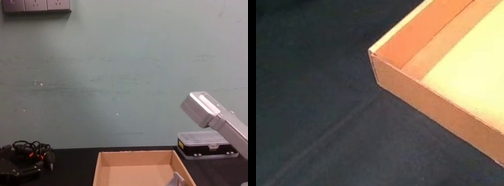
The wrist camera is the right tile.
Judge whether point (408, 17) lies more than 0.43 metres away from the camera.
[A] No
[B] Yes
A
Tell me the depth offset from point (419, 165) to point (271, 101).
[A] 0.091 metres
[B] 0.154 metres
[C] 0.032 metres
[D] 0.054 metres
D
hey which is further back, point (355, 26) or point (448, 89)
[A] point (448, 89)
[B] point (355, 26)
B
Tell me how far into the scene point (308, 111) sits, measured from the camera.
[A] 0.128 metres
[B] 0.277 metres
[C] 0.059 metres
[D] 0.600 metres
B
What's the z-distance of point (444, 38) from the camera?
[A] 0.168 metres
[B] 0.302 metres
B
